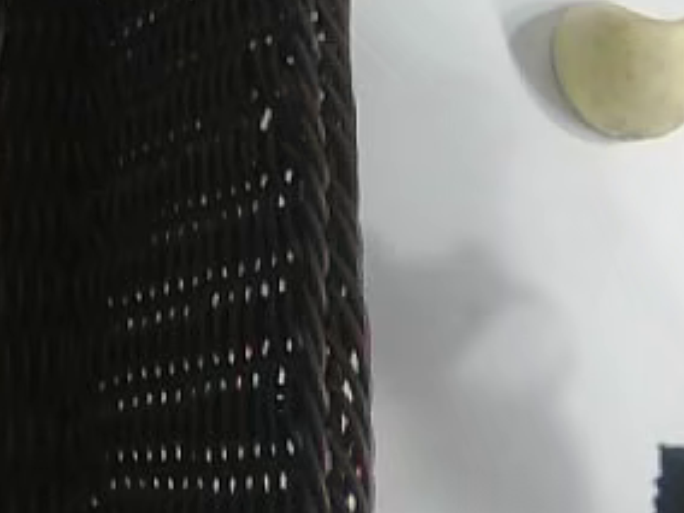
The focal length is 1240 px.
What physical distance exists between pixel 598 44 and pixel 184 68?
0.26 meters

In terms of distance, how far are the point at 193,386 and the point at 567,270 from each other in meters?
0.25

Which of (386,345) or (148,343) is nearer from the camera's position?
(148,343)

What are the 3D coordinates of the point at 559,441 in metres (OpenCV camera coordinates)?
(0.090, 0.077, 0.519)

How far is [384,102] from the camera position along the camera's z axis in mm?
531

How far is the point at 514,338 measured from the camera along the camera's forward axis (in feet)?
1.72

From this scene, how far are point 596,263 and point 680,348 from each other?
0.181 ft

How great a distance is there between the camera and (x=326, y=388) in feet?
1.02

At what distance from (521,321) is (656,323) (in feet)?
0.25

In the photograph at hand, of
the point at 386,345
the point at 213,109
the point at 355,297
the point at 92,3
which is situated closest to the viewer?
the point at 355,297

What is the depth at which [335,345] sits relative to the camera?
31.3cm

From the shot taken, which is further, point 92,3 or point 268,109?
point 92,3

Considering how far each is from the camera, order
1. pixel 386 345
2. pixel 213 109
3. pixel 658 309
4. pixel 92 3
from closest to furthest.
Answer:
pixel 213 109, pixel 92 3, pixel 386 345, pixel 658 309

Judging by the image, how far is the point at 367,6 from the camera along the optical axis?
541 millimetres

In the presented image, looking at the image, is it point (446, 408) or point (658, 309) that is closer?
point (446, 408)

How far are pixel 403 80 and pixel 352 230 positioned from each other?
0.729 ft

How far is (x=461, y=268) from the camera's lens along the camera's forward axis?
0.52 meters

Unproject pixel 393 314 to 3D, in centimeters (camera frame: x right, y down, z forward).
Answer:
(2.1, 2.3, 50.0)

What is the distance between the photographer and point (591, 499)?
0.52 m

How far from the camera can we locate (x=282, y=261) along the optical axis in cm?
32.9

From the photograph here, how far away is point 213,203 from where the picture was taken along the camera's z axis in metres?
0.36

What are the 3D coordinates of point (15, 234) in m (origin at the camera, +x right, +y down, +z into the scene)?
(-0.104, -0.007, 0.392)

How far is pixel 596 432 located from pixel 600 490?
0.079 ft
